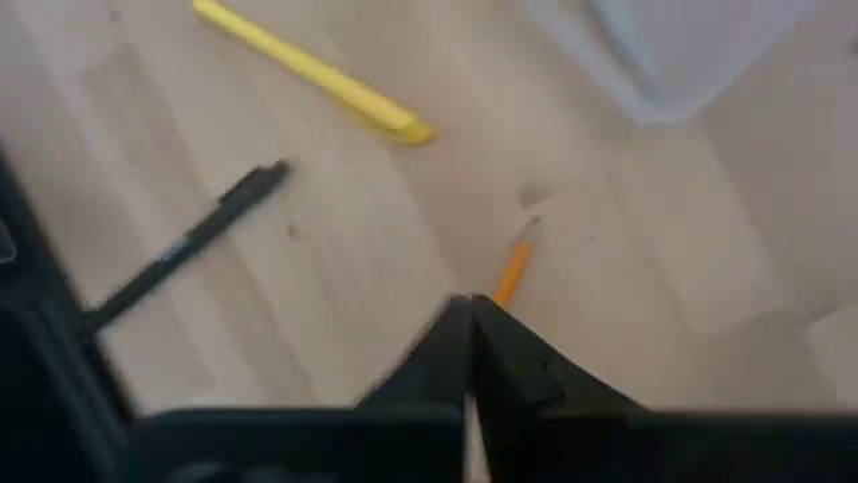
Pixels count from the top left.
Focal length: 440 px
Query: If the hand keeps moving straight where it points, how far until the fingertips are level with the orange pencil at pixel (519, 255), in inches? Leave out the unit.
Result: 4.1
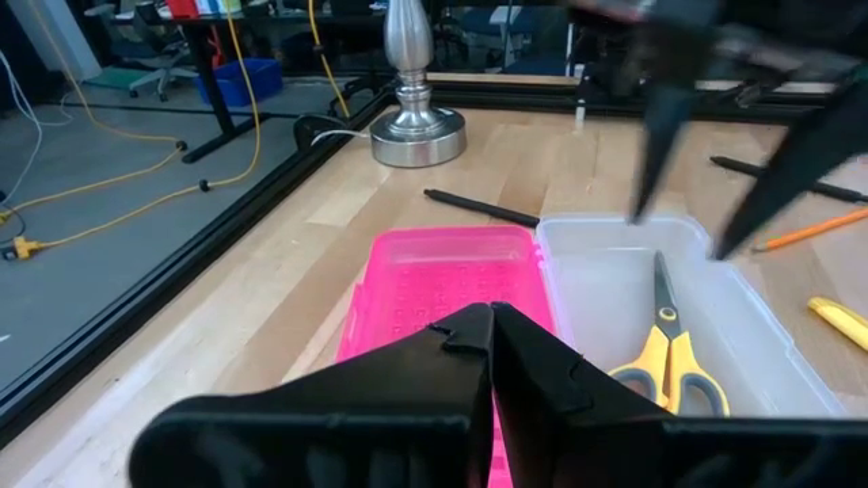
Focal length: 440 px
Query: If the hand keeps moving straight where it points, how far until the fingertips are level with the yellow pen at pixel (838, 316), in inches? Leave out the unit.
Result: 7.0
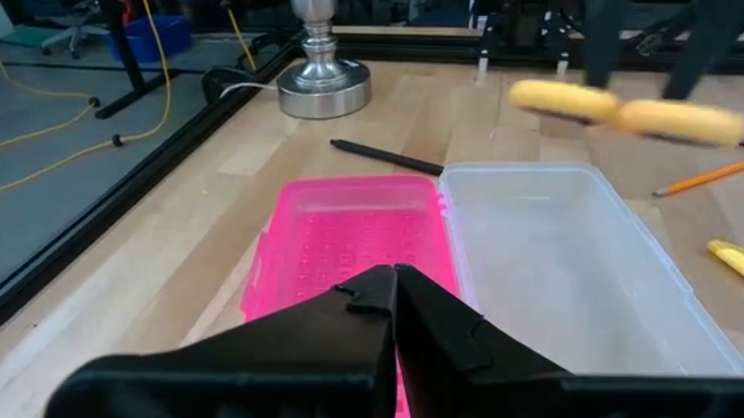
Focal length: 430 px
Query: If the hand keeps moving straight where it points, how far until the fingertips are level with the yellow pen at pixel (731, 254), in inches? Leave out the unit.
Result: 7.2
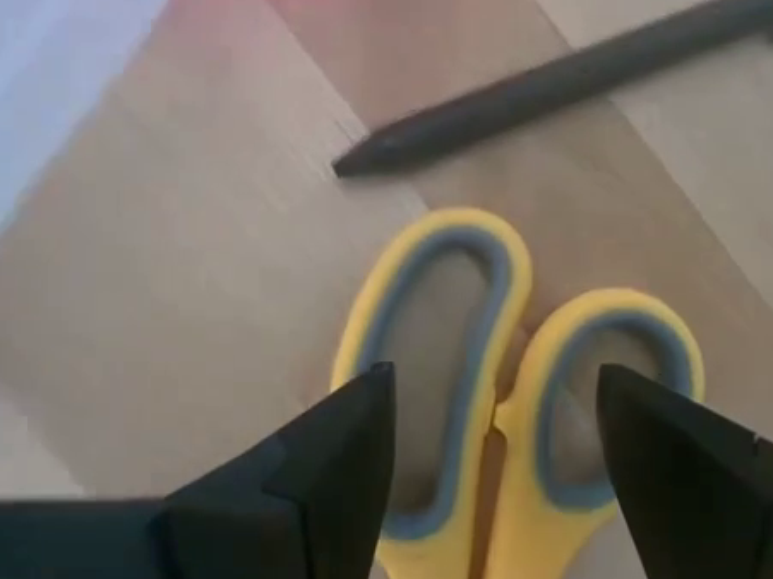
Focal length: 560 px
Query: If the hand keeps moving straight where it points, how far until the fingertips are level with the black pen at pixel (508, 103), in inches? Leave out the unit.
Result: 1.3
